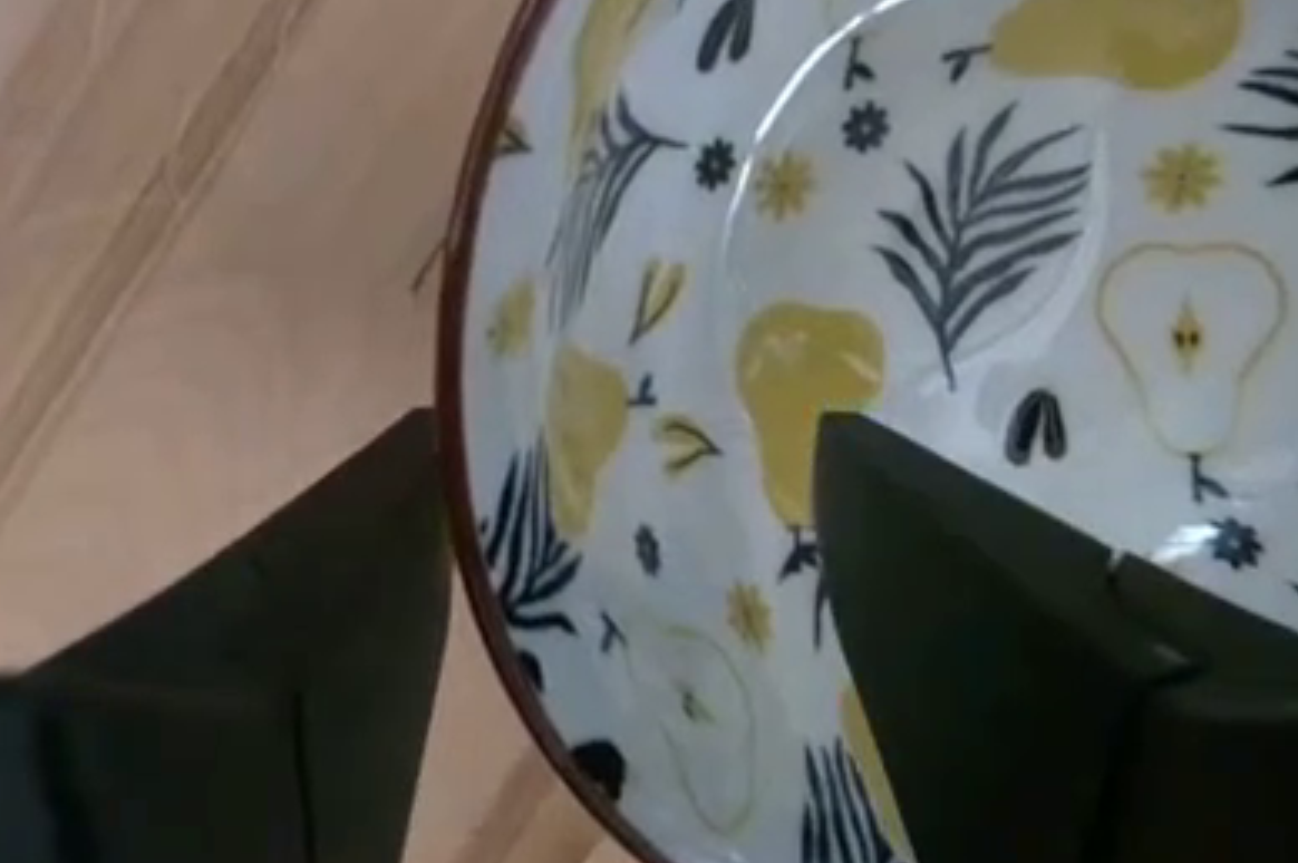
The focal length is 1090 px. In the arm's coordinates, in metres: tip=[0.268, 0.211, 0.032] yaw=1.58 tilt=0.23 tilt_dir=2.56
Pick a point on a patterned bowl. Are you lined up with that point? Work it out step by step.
Patterned bowl: at (1045, 122)
Going straight down, the gripper lands at: (631, 491)
Offset right in the image: about 0.046 m
Offset up in the image: about 0.037 m
Image right, in the arm's axes = (cos(yaw), sin(yaw)) = (cos(1.58), sin(1.58)) = (-0.009, 1.000)
Image up, in the arm's axes = (-sin(yaw), cos(yaw)) = (-1.000, -0.009)
Move = offset right * image right + offset up * image up = 0.046 * (-0.009, 1.000) + 0.037 * (-1.000, -0.009) = (-0.037, 0.046) m
New position = tip + move = (0.268, 0.211) + (-0.037, 0.046) = (0.231, 0.257) m
Length of the move = sqrt((-0.037)^2 + 0.046^2) = 0.059 m
Lined up (within 0.02 m)? 0.059 >= 0.02, so no
